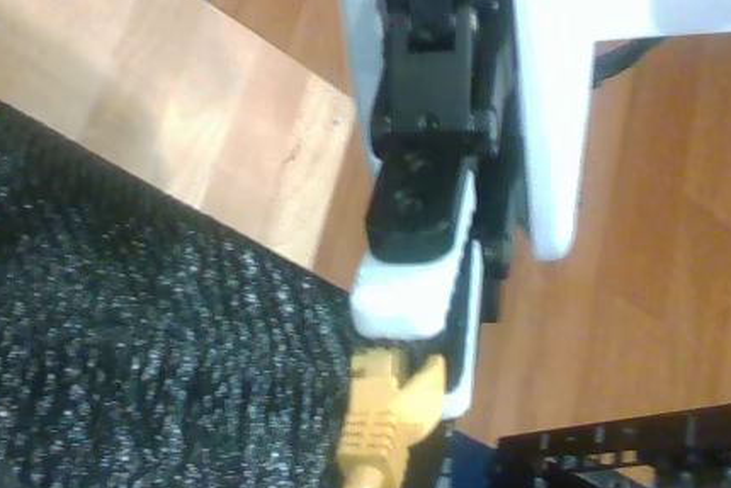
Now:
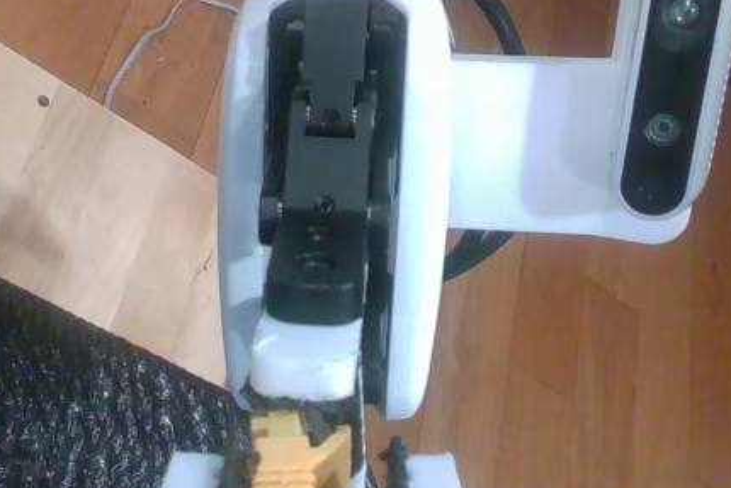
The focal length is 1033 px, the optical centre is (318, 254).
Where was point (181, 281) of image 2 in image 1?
[267, 169]
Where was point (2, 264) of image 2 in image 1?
[94, 144]
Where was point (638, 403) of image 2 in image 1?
out of view
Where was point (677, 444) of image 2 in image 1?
out of view
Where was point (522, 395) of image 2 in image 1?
[612, 314]
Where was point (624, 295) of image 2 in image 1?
[723, 215]
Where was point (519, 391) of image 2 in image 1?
[609, 310]
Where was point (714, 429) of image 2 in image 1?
out of view
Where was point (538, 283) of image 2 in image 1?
[632, 200]
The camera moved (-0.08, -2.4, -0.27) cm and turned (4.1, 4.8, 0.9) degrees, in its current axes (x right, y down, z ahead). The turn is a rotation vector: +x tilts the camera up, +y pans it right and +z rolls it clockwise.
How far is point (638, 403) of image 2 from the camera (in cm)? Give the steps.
Same point in image 1: out of view, so can't triangulate
Depth ≈ 226.5 cm
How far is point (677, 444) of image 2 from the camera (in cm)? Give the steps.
Same point in image 1: out of view, so can't triangulate
Depth ≈ 232.0 cm
